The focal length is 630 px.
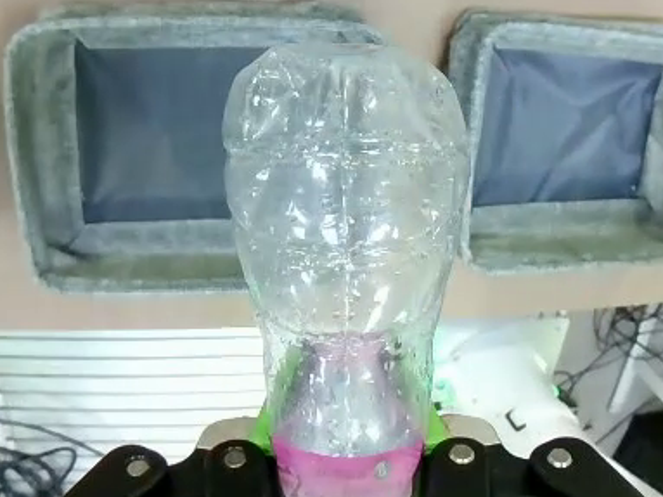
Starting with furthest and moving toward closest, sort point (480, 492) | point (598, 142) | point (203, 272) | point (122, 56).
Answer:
point (598, 142)
point (203, 272)
point (122, 56)
point (480, 492)

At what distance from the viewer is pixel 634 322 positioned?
2.122 meters

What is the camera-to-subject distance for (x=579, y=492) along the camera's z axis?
3.85 inches

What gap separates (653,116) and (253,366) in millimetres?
577

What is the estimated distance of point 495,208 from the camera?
61.1 centimetres

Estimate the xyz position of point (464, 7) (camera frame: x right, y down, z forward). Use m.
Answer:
(0.119, -0.211, 0.520)

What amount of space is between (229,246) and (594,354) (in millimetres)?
1950

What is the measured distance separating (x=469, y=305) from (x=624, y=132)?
249 mm

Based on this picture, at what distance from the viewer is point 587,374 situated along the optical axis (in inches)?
85.03

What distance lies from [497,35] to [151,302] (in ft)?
1.302

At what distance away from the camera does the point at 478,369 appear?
2.743ft

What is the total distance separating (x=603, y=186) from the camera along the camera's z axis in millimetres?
630

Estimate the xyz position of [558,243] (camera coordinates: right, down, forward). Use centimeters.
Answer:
(22.7, -0.4, 60.2)

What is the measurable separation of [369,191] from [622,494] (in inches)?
2.72

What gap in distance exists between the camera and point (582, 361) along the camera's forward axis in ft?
7.078

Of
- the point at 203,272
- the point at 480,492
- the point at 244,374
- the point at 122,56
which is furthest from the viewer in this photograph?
the point at 244,374

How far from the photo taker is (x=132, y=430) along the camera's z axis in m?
0.831

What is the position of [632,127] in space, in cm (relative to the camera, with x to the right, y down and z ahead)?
(31.9, -12.5, 60.3)

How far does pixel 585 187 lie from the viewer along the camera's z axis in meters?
0.626

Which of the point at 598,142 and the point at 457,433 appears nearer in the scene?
the point at 457,433

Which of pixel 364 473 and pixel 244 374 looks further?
pixel 244 374

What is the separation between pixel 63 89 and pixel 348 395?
456 millimetres
